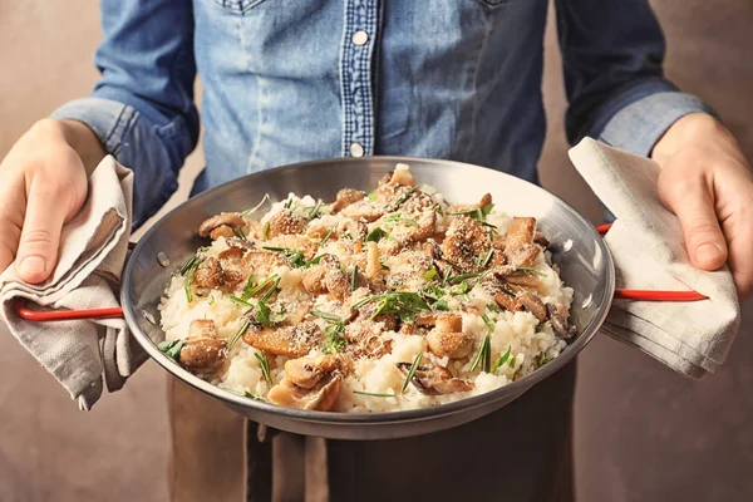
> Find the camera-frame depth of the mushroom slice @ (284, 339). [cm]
Close to 79.7cm.
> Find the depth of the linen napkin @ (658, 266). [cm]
Close to 86.3cm.
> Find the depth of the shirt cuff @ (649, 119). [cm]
Close to 102.2cm.
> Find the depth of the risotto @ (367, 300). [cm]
Close to 81.0cm.
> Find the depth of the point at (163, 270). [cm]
Close to 88.4cm.
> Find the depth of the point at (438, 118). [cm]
Close to 104.7cm.
